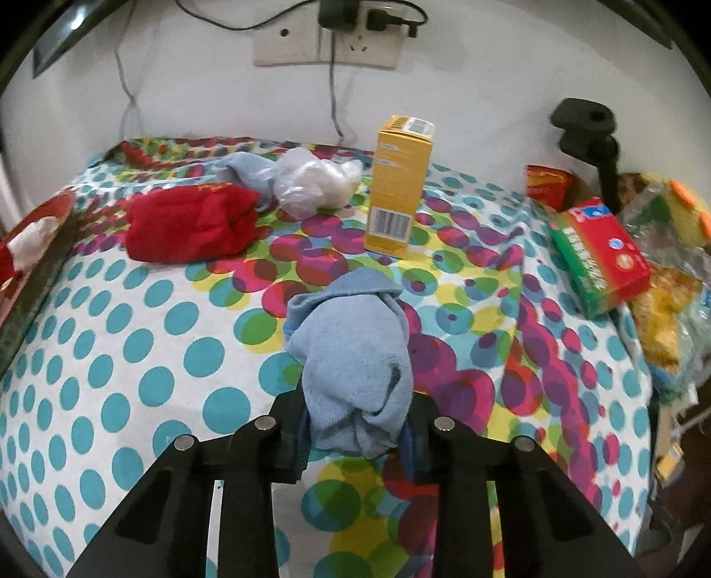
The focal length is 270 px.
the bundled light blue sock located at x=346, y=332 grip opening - 3.7 cm
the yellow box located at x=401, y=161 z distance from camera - 13.3 cm
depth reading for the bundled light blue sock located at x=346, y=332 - 9.5 cm
